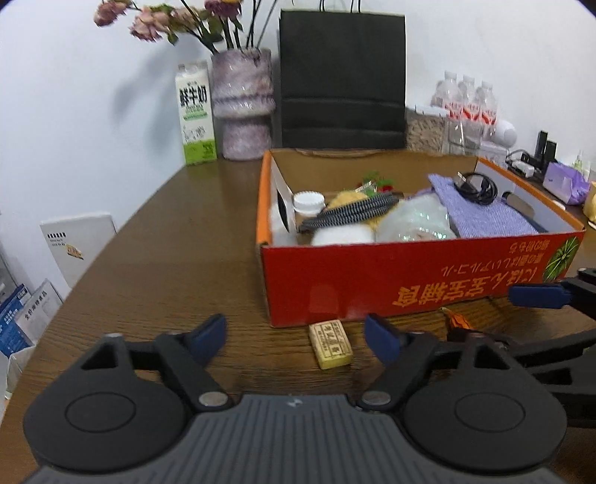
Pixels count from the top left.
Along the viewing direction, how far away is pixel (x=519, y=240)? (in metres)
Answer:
The distance between the lens and pixel (x=519, y=240) is 0.159 m.
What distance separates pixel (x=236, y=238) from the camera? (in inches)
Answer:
Relative to the camera, pixel (x=236, y=238) sits at a depth of 11.9 in.
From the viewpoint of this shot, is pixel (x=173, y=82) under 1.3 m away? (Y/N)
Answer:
Y.
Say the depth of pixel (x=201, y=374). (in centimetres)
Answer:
Pixel (x=201, y=374) lies at roughly 6.9 cm from the camera.
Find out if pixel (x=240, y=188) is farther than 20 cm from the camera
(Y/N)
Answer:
Y.
